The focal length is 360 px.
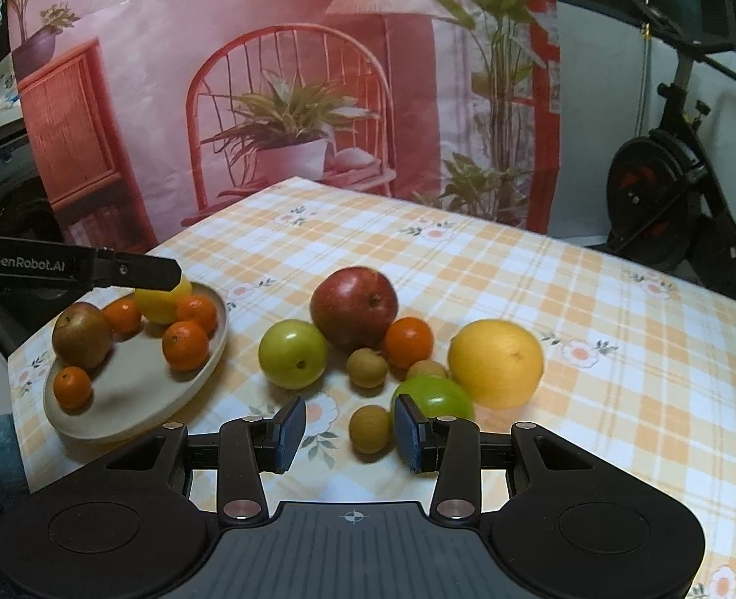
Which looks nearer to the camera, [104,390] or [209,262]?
[104,390]

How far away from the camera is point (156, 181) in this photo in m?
0.59

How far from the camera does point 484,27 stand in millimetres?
614

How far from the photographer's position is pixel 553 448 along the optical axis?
7.5 cm

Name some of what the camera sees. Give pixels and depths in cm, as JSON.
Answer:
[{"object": "tablecloth", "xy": [610, 390], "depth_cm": 21.4}, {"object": "apple", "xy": [354, 307], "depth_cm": 24.2}, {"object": "lime", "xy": [435, 399], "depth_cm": 18.2}, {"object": "small brown fruit", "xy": [369, 429], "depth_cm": 19.4}]

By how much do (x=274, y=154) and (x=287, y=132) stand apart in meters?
0.05

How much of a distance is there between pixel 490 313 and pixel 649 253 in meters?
1.16

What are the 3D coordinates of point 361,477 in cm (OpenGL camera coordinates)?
(-0.3, -10.2, -19.0)

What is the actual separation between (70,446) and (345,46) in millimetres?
740

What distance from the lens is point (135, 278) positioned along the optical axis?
0.16m

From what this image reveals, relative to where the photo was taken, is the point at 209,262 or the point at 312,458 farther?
the point at 209,262

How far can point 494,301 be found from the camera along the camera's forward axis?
12.15 inches

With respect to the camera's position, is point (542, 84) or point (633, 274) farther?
point (542, 84)

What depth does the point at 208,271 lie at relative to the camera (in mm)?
396

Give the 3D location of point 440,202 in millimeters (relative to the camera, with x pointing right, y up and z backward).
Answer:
(177, 234, -842)

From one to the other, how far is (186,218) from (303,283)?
0.46 metres

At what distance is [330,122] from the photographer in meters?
0.66

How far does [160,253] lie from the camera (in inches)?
17.97
